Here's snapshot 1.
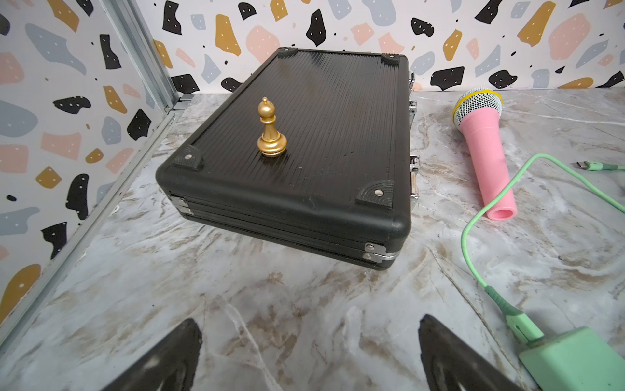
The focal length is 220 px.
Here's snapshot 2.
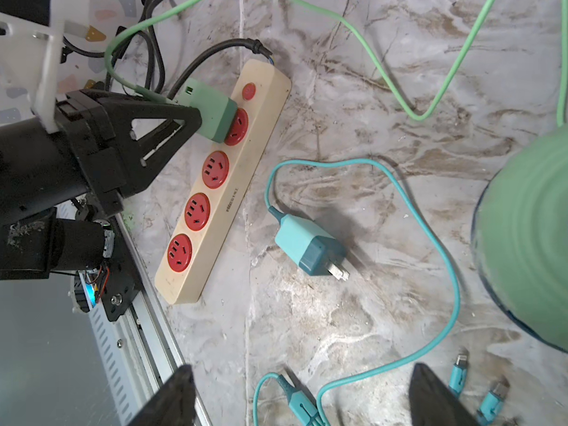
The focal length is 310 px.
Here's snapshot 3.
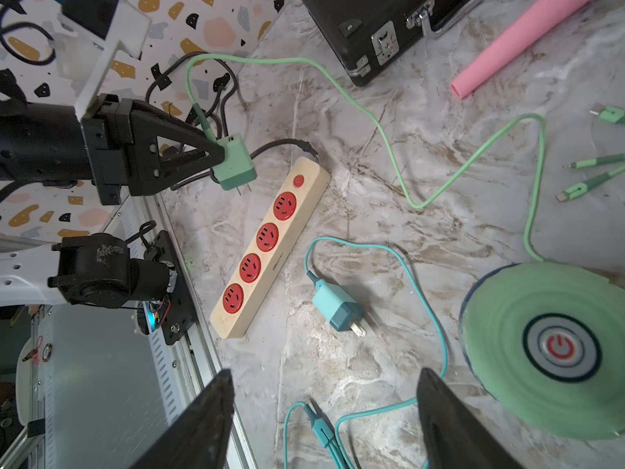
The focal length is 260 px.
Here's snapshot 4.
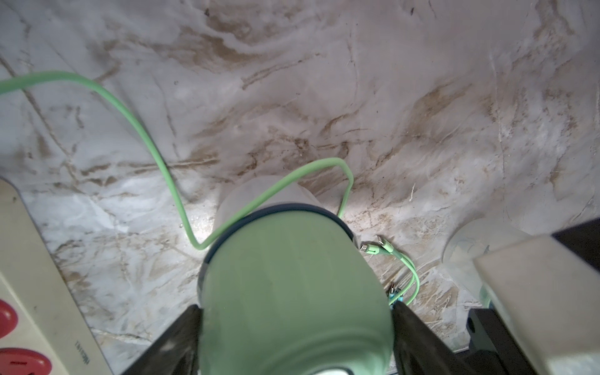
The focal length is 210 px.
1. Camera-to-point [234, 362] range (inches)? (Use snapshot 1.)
Looks like 6.0 inches.
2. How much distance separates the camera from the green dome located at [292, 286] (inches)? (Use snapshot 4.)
Depth: 2.8 inches.
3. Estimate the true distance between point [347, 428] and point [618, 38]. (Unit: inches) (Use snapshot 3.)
16.8 inches
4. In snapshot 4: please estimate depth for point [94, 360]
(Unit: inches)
Approximately 6.4 inches.
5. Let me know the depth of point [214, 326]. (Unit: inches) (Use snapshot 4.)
2.8 inches.
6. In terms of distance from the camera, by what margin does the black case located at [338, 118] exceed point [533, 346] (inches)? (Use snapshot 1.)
It's 3.1 inches farther away.
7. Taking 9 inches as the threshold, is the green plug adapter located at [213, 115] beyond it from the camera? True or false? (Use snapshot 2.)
True
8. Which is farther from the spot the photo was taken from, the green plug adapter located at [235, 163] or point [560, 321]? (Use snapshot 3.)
It would be the green plug adapter located at [235, 163].
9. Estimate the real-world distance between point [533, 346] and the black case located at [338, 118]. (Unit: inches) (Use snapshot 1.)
Roughly 8.6 inches in a straight line.
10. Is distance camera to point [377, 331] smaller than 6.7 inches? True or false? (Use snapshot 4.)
True
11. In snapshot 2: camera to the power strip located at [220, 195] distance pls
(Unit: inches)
About 12.3 inches.
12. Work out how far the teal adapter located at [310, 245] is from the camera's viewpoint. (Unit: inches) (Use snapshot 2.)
Roughly 9.1 inches.
